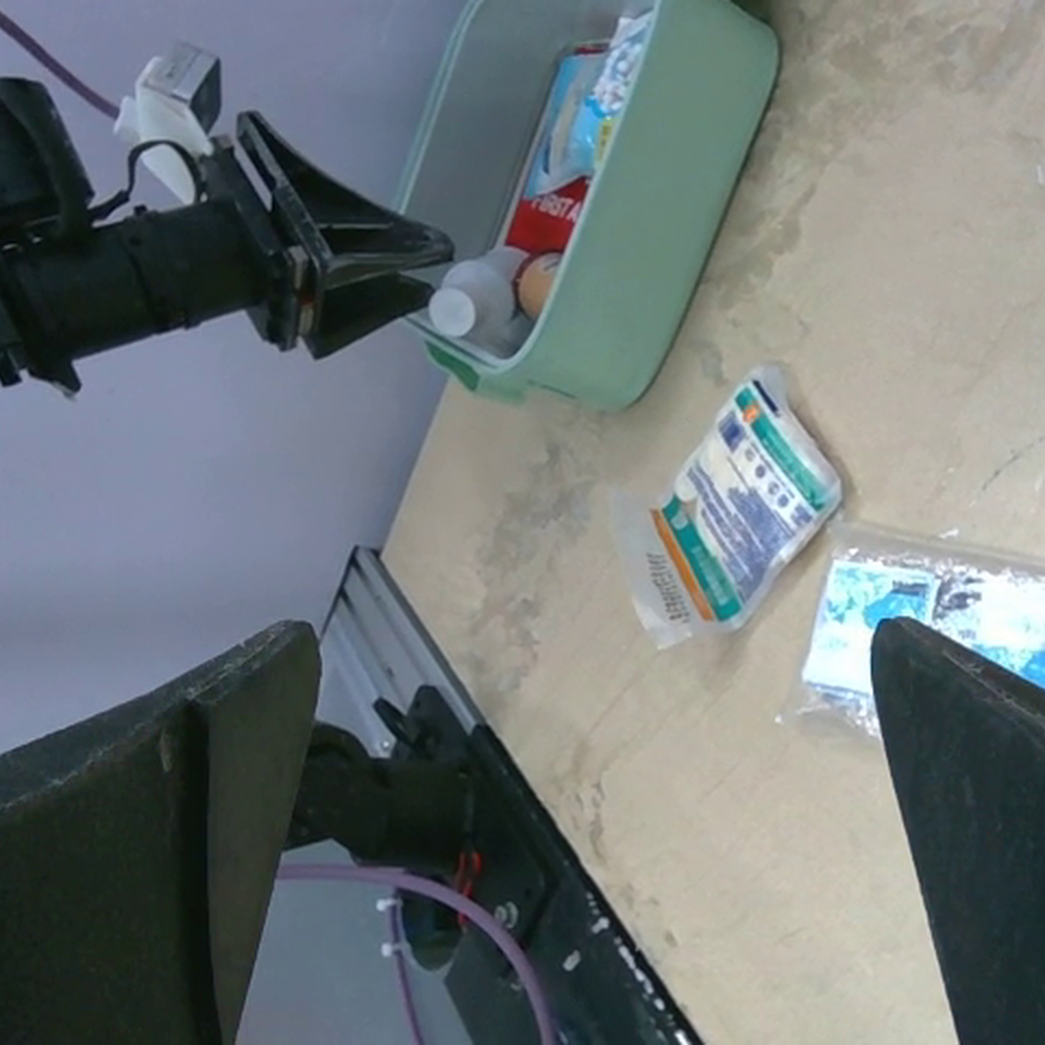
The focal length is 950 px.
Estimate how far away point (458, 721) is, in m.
0.611
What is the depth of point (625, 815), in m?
0.476
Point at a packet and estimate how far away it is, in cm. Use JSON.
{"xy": [710, 543], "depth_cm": 45.2}
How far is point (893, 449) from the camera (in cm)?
38.7
